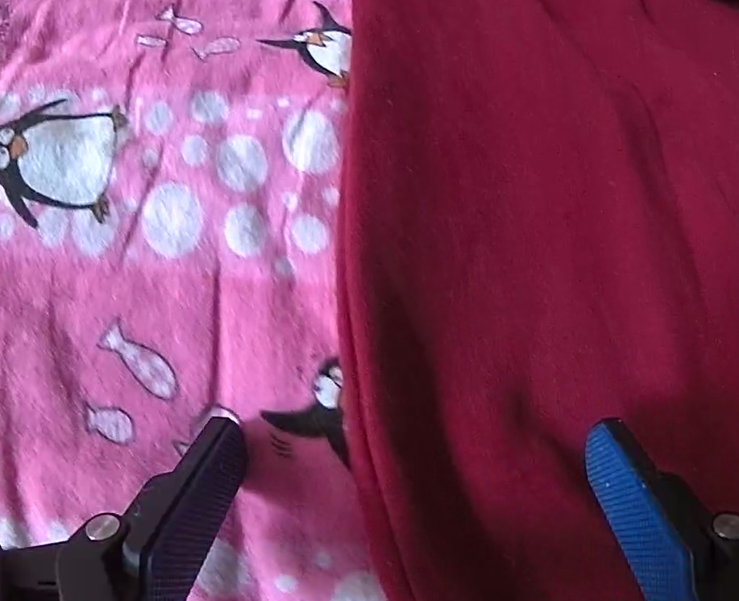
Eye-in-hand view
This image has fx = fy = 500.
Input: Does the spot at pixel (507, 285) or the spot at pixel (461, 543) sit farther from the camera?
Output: spot at pixel (507, 285)
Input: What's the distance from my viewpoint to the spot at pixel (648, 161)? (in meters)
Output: 0.171
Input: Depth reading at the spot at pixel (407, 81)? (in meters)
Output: 0.164
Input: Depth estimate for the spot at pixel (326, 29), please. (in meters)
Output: 0.183
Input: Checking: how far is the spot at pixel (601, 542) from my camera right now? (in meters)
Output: 0.112
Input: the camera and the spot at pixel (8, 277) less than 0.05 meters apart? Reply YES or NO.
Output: NO.
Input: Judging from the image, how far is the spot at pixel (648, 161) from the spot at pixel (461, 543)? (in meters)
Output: 0.159
